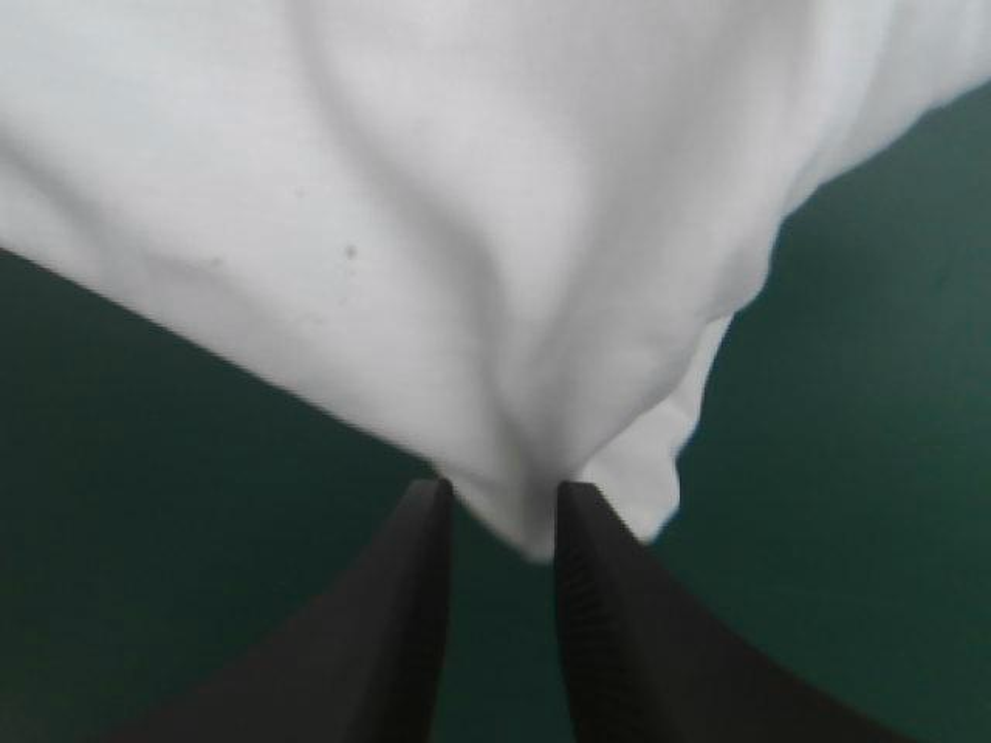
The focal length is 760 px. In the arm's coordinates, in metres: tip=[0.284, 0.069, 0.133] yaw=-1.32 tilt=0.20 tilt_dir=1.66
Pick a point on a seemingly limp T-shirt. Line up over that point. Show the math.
Seemingly limp T-shirt: at (466, 232)
Going straight down, the gripper lands at: (536, 434)
Offset right in the image ≈ -0.018 m
Offset up in the image ≈ 0.039 m
Image right, in the arm's axes = (cos(yaw), sin(yaw)) = (cos(-1.32), sin(-1.32)) = (0.248, -0.969)
Image up, in the arm's axes = (-sin(yaw), cos(yaw)) = (0.969, 0.248)
Move = offset right * image right + offset up * image up = -0.018 * (0.248, -0.969) + 0.039 * (0.969, 0.248) = (0.033, 0.027) m
Goal = tip + move = (0.284, 0.069) + (0.033, 0.027) = (0.317, 0.096) m
Distance to move = sqrt(0.033^2 + 0.027^2) = 0.043 m
Lined up before moving (within 0.02 m)? 0.043 >= 0.02, so no
